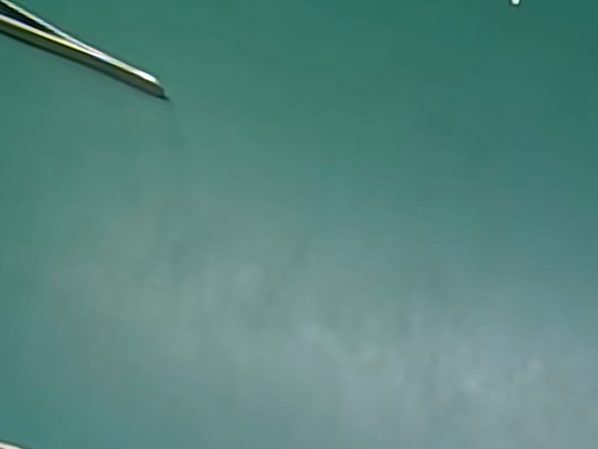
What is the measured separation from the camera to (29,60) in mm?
290

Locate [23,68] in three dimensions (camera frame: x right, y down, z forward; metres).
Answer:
(-0.091, -0.052, 0.290)

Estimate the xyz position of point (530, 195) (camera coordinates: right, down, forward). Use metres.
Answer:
(0.072, -0.009, 0.248)

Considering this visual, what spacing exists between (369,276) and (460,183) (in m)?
0.041

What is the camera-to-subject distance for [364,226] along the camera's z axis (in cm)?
25.4

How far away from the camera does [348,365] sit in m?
0.241

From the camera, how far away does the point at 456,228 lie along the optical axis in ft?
0.815

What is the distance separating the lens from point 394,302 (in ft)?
0.801

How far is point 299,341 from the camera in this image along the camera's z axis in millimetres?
246

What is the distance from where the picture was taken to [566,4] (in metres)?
0.269

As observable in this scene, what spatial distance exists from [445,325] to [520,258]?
0.102 feet

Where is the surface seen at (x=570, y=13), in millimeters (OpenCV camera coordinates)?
(91, -70, 268)

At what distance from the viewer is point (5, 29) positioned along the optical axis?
29.0 centimetres

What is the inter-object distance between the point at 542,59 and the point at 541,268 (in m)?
0.072

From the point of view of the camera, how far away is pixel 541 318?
0.235m

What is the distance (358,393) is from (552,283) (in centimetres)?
6.7
